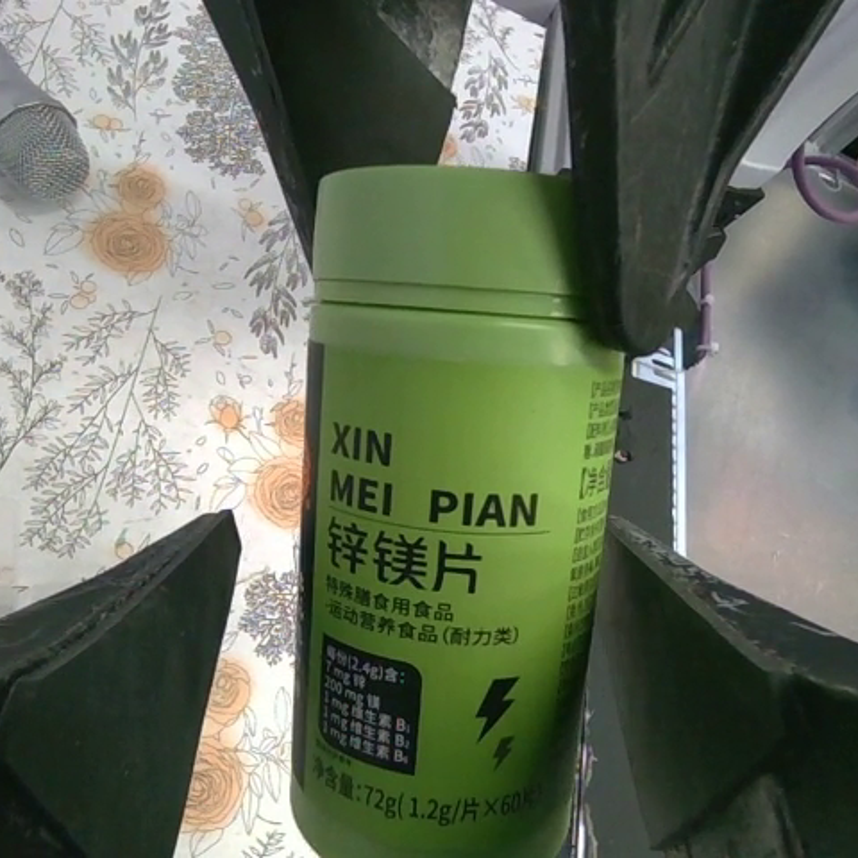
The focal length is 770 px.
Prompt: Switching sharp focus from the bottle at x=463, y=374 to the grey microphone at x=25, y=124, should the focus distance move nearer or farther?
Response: Farther

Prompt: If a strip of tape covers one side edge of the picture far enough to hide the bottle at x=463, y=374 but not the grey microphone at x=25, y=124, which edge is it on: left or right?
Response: Right

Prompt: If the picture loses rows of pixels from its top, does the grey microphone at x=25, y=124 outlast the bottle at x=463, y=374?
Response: No

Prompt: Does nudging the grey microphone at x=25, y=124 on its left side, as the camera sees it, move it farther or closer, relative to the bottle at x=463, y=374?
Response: Closer

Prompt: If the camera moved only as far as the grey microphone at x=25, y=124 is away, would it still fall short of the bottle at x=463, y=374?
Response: No

